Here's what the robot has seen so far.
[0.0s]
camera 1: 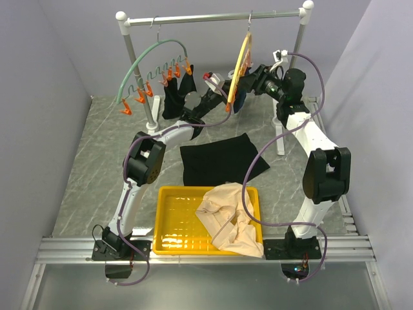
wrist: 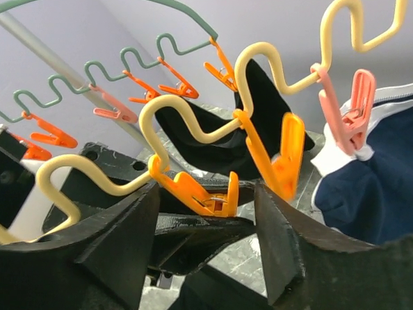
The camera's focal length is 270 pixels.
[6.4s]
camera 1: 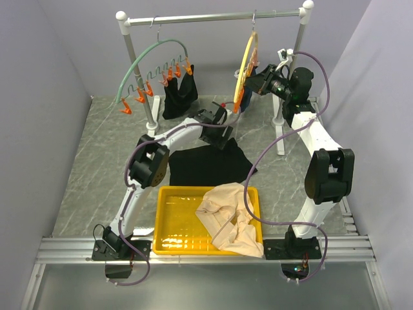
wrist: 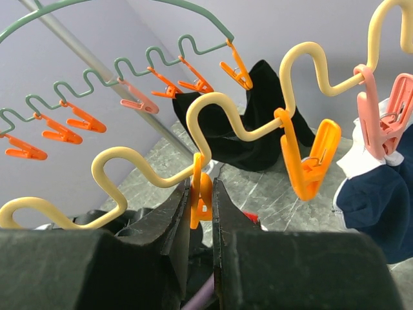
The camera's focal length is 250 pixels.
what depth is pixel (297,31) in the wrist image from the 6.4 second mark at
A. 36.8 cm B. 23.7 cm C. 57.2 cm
A
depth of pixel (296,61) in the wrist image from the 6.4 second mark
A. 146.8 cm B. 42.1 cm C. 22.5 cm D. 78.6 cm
B
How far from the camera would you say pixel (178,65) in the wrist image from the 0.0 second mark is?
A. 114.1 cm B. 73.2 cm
B
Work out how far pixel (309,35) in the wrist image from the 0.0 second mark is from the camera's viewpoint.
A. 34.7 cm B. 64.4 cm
A
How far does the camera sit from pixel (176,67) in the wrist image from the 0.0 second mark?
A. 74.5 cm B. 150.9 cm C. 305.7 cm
A
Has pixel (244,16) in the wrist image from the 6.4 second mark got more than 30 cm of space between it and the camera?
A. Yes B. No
A
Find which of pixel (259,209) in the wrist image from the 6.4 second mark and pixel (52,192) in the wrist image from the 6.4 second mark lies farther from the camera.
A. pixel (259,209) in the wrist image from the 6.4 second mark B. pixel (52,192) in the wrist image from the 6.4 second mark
B
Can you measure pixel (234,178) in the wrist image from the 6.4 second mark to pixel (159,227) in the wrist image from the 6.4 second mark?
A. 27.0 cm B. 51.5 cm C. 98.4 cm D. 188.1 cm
B
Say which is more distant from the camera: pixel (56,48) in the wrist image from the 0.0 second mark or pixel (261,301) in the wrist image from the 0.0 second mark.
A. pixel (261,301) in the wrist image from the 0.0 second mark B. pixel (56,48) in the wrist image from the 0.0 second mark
B
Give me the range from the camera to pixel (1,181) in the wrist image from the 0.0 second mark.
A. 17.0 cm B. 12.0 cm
A
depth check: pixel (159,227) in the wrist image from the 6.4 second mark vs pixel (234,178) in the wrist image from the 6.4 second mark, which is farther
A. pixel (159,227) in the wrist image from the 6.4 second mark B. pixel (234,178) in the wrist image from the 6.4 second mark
B
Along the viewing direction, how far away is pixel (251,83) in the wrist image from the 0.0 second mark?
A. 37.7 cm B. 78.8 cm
A
